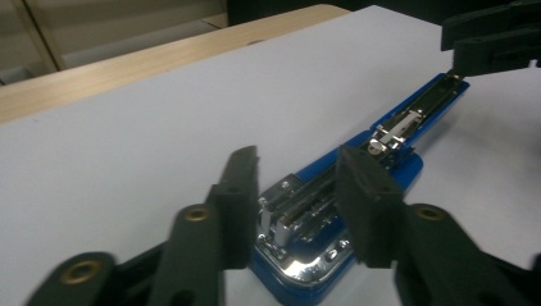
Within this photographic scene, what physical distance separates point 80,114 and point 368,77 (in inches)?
10.32

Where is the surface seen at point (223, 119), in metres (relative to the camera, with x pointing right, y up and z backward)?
(-0.037, 0.026, -0.218)

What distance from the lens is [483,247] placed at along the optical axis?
15.5 centimetres

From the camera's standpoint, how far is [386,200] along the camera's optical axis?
2.88 inches

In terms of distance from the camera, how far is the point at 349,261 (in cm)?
13.3

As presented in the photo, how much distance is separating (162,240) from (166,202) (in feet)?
0.077

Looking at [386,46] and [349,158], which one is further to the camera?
[386,46]

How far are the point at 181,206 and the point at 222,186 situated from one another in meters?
0.090

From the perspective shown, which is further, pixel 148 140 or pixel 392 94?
pixel 392 94

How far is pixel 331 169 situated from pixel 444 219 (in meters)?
0.071

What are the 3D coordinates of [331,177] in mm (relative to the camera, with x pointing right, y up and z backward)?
(30, -12, -137)

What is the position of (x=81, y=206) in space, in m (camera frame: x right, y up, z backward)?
(-0.105, -0.030, -0.153)

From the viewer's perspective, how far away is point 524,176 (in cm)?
19.9

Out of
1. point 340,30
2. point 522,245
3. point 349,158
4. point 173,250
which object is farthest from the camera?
point 340,30

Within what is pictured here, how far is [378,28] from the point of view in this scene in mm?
387

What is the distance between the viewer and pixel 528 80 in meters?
0.312

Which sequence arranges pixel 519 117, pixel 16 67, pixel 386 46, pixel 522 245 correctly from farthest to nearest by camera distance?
pixel 16 67
pixel 386 46
pixel 519 117
pixel 522 245

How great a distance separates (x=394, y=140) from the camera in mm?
167

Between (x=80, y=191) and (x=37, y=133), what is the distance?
69mm

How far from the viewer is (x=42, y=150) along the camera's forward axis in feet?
0.592

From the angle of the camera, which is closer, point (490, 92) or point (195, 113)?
point (195, 113)

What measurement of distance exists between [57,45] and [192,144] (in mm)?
1273

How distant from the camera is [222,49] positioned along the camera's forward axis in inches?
14.19
